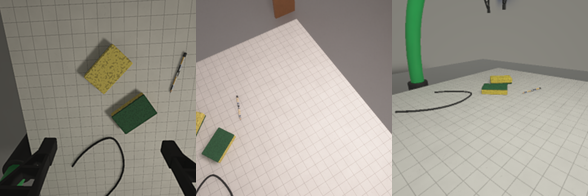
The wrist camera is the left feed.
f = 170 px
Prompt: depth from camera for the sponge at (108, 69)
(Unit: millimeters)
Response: 396 mm

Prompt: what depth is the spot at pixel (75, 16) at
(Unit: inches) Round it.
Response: 15 in

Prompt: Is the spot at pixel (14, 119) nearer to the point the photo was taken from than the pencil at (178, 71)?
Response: Nope

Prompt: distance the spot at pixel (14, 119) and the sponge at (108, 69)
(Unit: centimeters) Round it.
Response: 114 cm

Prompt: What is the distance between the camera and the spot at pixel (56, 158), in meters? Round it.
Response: 0.51 m

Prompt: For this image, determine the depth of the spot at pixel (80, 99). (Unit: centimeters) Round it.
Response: 45 cm

